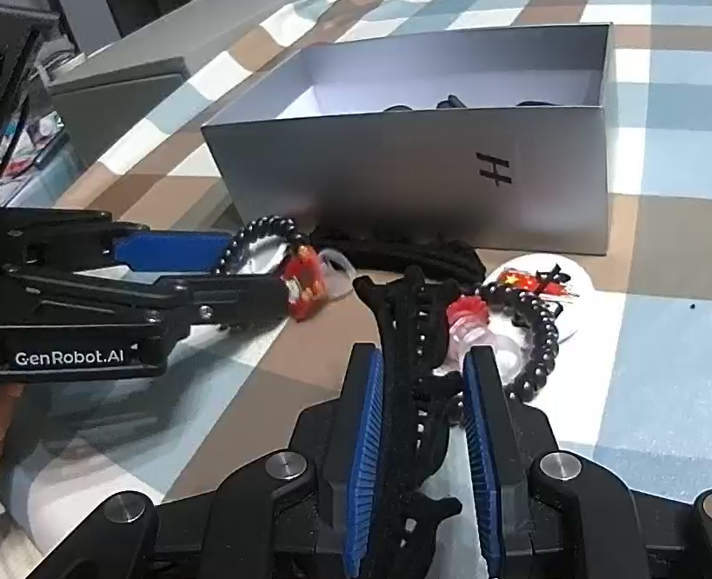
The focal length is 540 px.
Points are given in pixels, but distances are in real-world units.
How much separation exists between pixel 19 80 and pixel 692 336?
220mm

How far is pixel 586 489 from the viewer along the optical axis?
7.2 centimetres

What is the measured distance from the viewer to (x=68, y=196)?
0.40m

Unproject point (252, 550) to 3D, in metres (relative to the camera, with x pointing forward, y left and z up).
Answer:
(0.066, 0.015, -0.035)

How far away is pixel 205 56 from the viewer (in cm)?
50.6

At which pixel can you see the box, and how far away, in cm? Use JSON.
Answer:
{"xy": [437, 160], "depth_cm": 19.6}

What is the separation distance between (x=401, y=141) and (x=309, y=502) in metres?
0.15

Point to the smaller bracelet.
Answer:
[529,325]

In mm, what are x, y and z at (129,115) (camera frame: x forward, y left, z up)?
(612, 294, 210)

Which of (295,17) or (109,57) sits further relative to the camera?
(109,57)

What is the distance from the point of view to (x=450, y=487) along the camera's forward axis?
0.491 ft

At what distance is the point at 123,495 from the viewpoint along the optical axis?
76mm

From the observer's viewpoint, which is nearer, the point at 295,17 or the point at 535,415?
the point at 535,415

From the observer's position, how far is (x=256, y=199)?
260 millimetres

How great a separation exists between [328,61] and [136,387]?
0.679 ft

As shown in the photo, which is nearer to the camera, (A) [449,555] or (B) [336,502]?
(B) [336,502]

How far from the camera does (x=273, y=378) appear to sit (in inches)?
7.89

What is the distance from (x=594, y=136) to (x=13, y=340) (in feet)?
0.62

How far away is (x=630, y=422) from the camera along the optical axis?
0.14 meters
